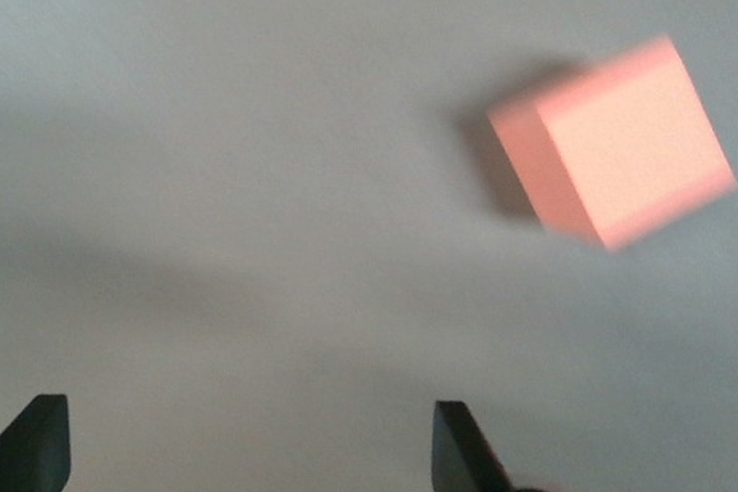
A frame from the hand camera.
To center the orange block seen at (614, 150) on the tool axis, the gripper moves 13.8 centimetres right and 7.3 centimetres up.
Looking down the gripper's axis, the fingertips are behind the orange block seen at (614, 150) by 8.6 centimetres.
